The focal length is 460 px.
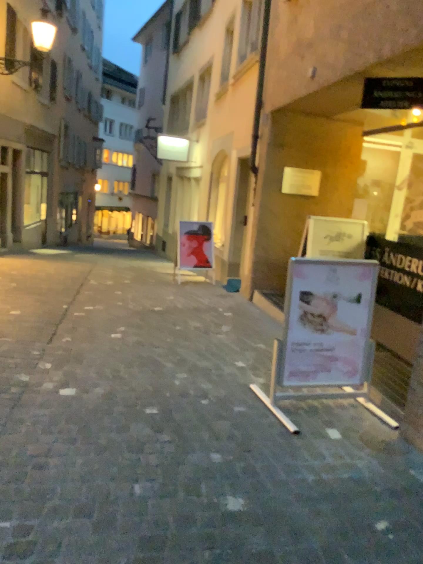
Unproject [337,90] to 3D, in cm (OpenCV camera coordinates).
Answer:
(118, -174, 432)

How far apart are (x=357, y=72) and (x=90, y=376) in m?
3.19

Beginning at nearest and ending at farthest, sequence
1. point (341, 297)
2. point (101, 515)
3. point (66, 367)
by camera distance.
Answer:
point (101, 515), point (341, 297), point (66, 367)

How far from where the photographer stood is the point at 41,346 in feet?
12.9

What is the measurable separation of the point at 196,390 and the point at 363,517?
1.48 m

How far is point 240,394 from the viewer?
3248 mm

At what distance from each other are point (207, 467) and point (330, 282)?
1.44 m

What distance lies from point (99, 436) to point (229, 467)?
0.74m

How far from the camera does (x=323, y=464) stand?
7.95 ft

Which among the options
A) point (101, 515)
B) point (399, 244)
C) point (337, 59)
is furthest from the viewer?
point (399, 244)

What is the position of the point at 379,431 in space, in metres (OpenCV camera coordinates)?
(1.03, 0.96, 2.83)

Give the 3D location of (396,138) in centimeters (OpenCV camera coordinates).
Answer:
(184, -135, 455)

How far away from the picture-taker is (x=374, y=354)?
4.17 m

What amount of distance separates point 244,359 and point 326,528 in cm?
207

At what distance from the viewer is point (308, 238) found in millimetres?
4891

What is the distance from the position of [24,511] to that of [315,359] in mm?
1968

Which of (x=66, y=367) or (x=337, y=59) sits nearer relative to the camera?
(x=66, y=367)

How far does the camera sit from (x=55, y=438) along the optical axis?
97.6 inches

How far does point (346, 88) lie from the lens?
4207mm

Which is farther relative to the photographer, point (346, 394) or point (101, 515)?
point (346, 394)

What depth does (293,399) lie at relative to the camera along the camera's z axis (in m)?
3.18

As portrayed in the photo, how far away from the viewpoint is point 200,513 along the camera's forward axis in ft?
6.49
